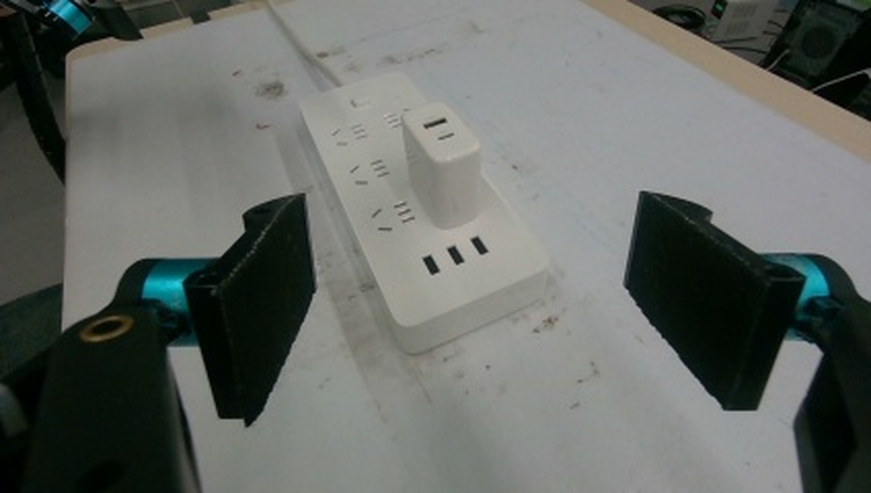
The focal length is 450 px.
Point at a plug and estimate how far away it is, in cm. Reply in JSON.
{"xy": [442, 146], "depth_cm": 21.5}
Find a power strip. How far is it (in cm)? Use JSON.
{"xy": [459, 266], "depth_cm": 22.9}
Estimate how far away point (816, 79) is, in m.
1.211
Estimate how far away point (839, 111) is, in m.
0.351
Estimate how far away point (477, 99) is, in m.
0.373
